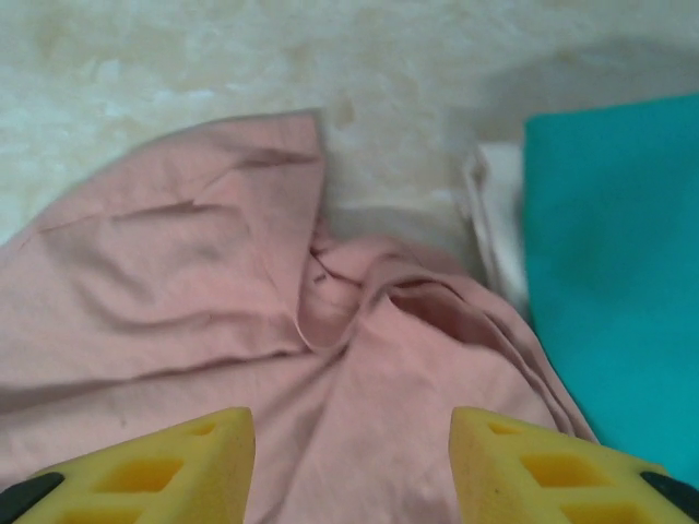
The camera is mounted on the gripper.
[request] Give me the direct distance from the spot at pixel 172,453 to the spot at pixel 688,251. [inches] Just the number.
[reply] 7.0
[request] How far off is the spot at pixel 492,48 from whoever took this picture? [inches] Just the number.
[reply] 9.7
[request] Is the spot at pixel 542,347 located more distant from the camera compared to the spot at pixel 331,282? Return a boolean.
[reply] False
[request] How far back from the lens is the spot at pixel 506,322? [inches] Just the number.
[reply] 7.2
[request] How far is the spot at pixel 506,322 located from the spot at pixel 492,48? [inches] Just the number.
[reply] 6.5
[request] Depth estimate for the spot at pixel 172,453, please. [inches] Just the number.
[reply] 2.8
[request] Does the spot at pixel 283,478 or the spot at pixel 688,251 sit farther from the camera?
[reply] spot at pixel 283,478
